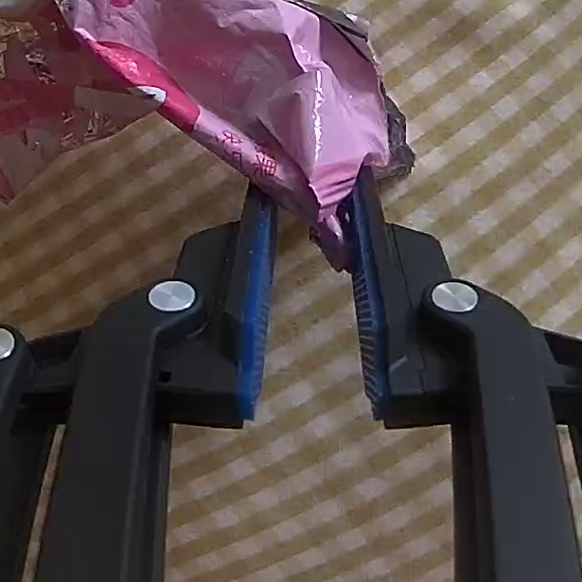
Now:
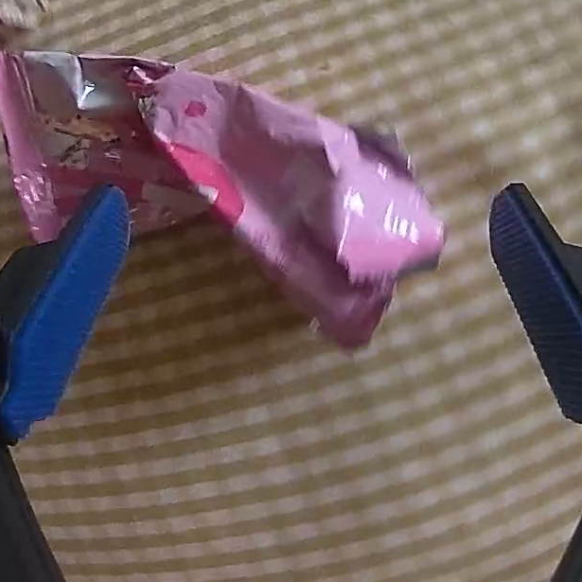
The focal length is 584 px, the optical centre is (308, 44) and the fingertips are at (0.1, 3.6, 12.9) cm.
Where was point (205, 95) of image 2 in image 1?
out of view
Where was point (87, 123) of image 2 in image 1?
[0, 24]
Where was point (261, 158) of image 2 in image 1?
[210, 53]
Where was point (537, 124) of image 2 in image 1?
out of view
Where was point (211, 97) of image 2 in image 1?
out of view
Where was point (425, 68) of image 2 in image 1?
out of view
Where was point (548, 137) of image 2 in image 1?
out of view
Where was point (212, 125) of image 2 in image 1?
[145, 17]
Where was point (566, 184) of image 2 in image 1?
[547, 17]
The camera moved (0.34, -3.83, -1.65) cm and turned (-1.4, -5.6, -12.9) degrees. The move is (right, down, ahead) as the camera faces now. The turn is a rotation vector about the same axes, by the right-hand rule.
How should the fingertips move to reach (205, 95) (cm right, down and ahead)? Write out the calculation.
Match in image 1: out of view, so can't triangulate
Estimated depth ≈ 13.9 cm
Right of the camera = (x − centre x) × depth ÷ focal length = (205 − 308) × 13.9 ÷ 584 = -2.5 cm
Down from the camera = (y − centre y) × depth ÷ focal length = (95 − 44) × 13.9 ÷ 584 = 1.2 cm
Offset = (right, down, depth) − fingertips = (-2.5, 1.2, 13.9) − (0.1, 3.6, 12.9) = (-2.6, -2.4, 1.0) cm
Between the fingers? no
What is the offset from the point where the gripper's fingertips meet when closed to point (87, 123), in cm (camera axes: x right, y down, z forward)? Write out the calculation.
Match in image 1: (0, 24)
Lens distortion: large, but it mostly cancels out here
Without the rotation = (0, 24) rotated by (1.4, 5.6, 12.9) degrees = (82, -48)
Parallax in y = -48 − 123 = -171 px
Pixels from centre = -48 − 44 = -92 px
Depth = (focal length × move down − pixels from centre × move ahead) ÷ parallax = (584 × (-3.83) − (-92) × (-1.65)) ÷ (-171) = (-2236.72 − 151.8) ÷ (-171) = -2388.52 ÷ (-171) = 14.0 cm
Right of the camera ≈ -5.6 cm
Down from the camera ≈ 2.0 cm
Offset = (right, down, depth) − fingertips = (-5.6, 2.0, 14.0) − (0.1, 3.6, 12.9) = (-5.7, -1.6, 1.1) cm
Between the fingers? no
